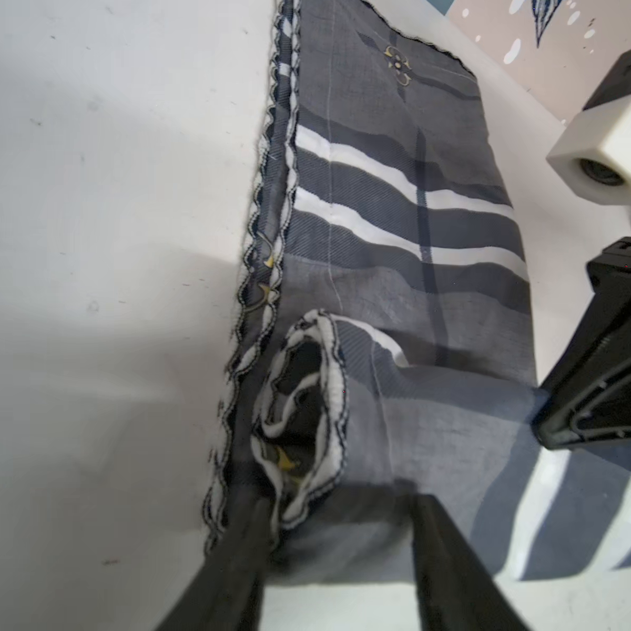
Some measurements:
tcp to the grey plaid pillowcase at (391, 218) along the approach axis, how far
0.139 metres
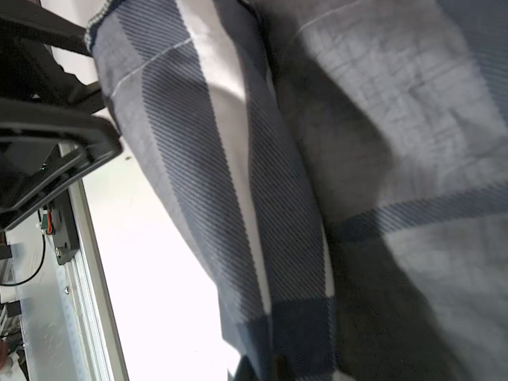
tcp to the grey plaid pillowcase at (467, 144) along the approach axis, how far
0.016 metres
